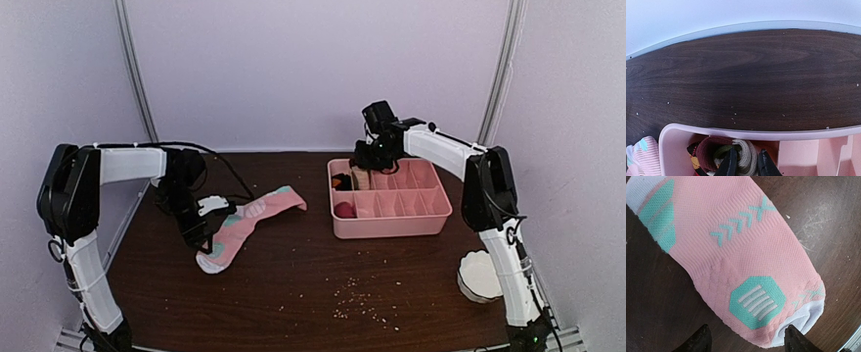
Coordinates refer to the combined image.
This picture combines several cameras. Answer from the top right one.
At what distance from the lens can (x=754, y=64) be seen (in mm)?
192

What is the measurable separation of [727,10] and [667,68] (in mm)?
176

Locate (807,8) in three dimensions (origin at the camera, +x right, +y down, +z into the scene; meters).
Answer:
(0.110, -0.138, 0.166)

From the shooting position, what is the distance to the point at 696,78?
0.700ft

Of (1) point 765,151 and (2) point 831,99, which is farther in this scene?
(2) point 831,99

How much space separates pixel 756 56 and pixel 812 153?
0.558ft

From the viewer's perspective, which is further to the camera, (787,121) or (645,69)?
(645,69)

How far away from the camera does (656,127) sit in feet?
0.71

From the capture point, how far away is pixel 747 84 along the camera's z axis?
0.615 ft

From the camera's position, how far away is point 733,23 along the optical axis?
0.743 feet

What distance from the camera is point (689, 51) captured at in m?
0.23

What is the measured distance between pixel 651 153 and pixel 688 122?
0.11 meters

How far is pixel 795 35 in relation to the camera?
7.29 inches

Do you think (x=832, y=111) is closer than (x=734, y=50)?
Yes

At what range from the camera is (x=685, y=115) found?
20.3 cm

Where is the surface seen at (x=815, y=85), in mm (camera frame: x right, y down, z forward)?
(105, -3, 161)

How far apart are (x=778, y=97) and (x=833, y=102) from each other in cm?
8.4
